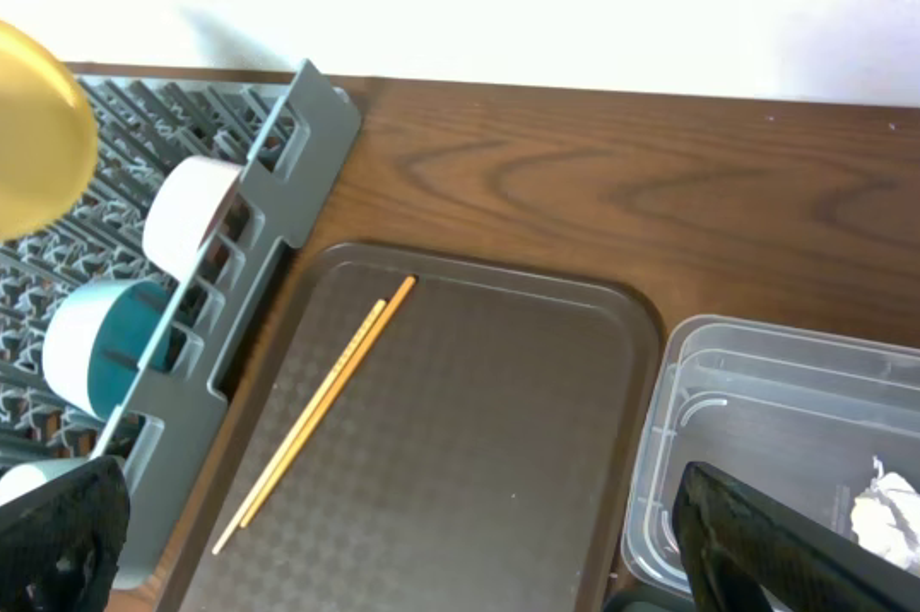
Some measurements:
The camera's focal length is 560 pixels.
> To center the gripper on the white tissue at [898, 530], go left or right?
right
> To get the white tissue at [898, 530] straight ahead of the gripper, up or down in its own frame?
down
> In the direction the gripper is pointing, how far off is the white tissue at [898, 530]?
roughly 14.2 cm
